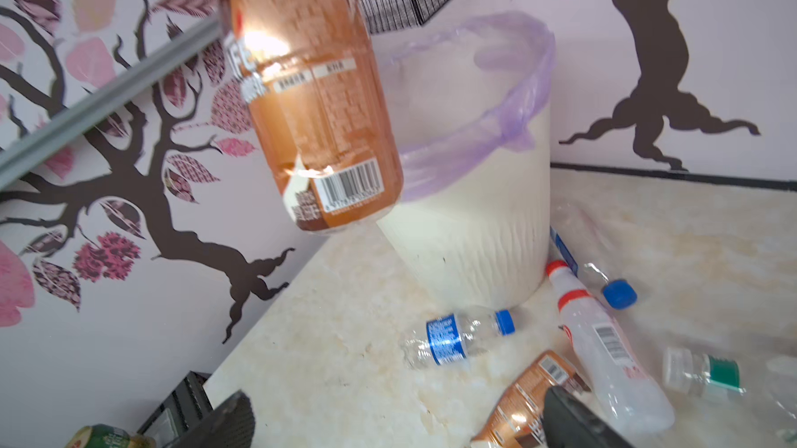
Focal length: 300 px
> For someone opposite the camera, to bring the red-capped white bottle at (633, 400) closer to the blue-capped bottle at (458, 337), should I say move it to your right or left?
right
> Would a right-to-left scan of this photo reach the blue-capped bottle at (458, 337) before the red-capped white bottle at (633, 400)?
no
